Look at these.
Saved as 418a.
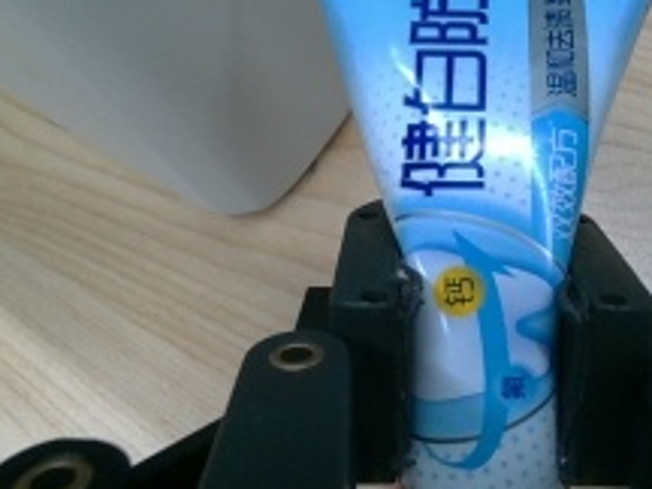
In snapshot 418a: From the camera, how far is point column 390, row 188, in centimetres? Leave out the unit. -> 8.6
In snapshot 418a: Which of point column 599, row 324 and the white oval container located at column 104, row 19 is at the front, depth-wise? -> point column 599, row 324
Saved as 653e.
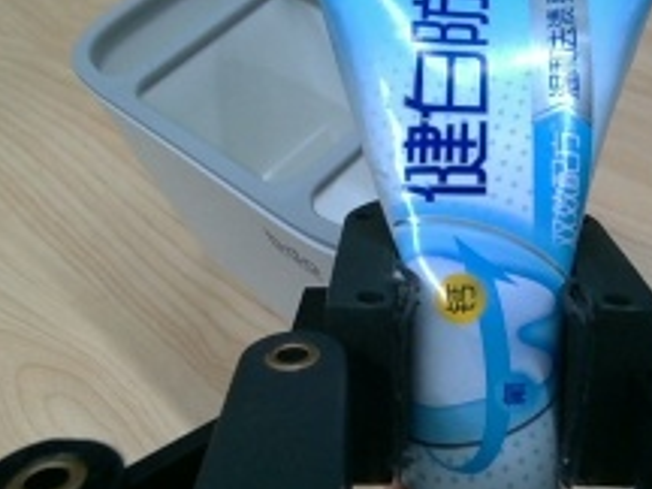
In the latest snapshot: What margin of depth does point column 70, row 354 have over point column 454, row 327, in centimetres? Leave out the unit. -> 21.5
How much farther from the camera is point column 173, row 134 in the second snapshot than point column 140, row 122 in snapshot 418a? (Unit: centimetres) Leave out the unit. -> 4.7
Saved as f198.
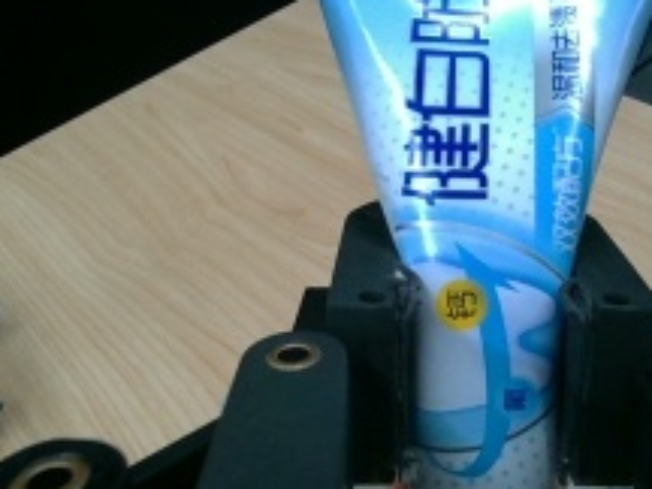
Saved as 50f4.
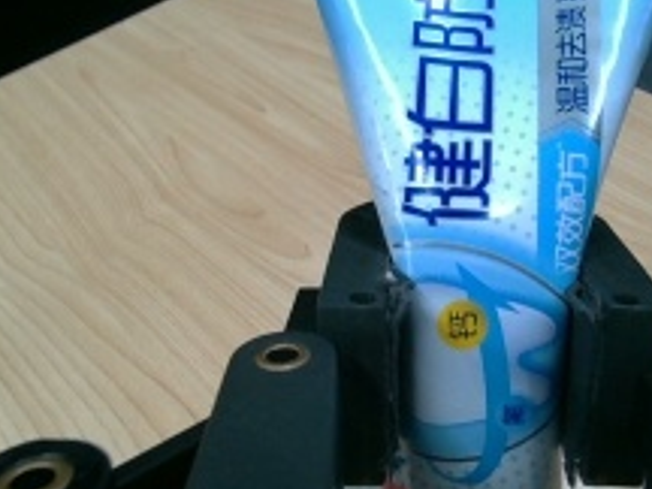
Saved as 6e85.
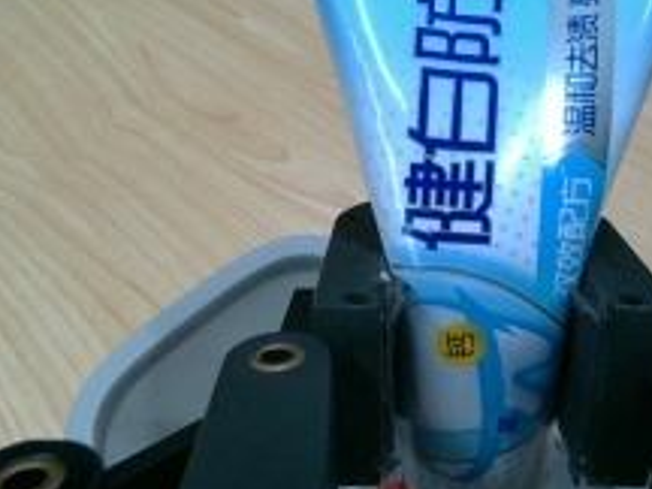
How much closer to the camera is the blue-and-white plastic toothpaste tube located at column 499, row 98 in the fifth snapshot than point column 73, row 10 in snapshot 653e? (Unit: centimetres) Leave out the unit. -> 37.1
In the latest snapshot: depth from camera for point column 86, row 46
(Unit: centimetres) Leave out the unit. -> 41.4
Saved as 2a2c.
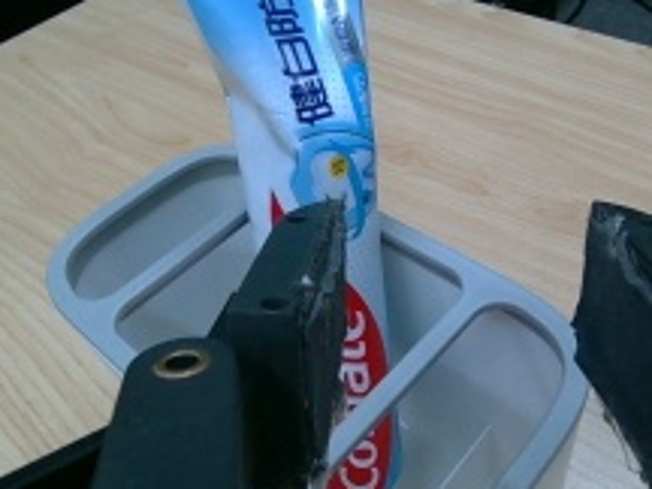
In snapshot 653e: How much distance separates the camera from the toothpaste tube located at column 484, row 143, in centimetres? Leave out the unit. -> 8.3
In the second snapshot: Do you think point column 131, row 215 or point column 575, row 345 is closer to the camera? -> point column 575, row 345
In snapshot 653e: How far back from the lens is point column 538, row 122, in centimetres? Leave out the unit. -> 8.3
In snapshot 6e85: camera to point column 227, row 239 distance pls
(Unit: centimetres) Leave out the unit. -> 30.8
